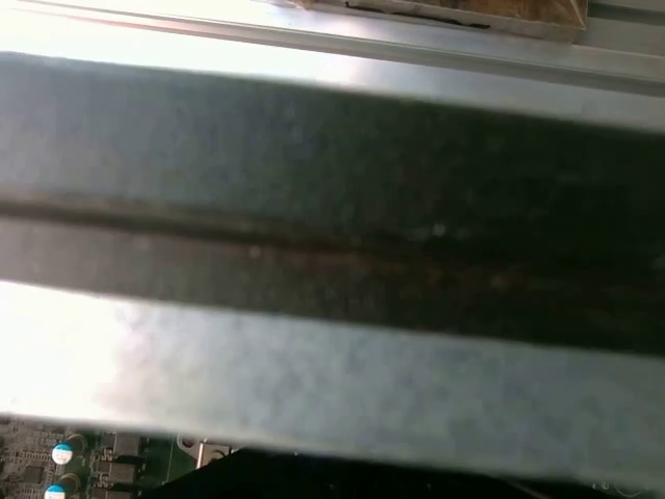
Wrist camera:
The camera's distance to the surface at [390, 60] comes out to 8.2 in.
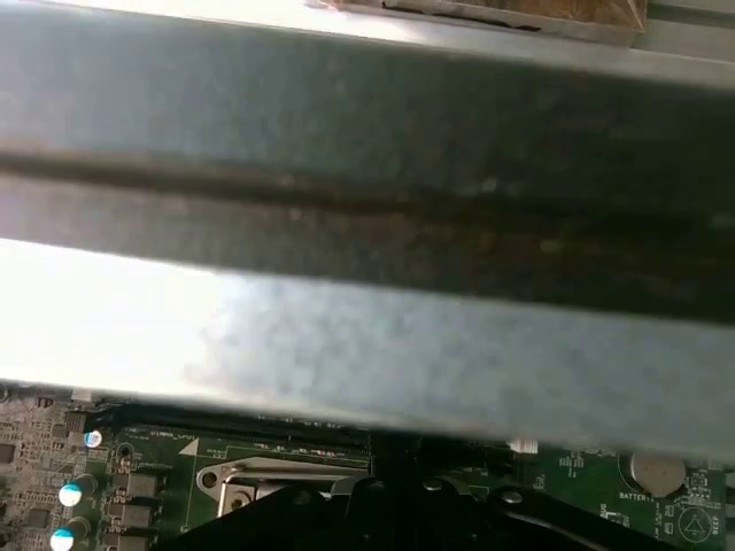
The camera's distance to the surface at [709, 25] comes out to 8.5 in.
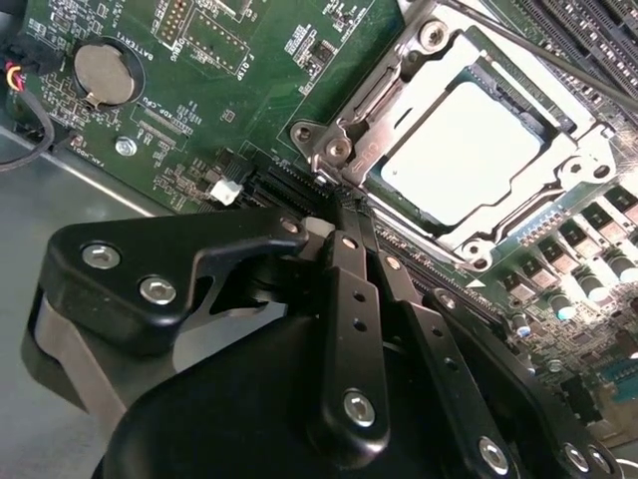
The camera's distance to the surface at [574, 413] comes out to 7.9 in.
